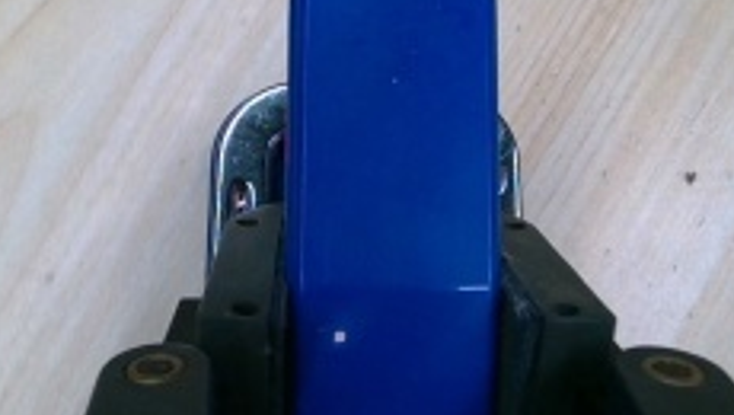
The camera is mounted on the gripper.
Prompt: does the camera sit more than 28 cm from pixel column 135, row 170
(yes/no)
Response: No

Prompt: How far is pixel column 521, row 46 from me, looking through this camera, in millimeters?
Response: About 148 mm

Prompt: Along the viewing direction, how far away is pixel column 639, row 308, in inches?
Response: About 5.3 in

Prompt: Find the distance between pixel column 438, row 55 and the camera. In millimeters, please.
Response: About 84 mm

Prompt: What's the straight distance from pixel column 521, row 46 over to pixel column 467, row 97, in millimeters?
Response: About 70 mm

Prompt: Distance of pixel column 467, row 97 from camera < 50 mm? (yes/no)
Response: No

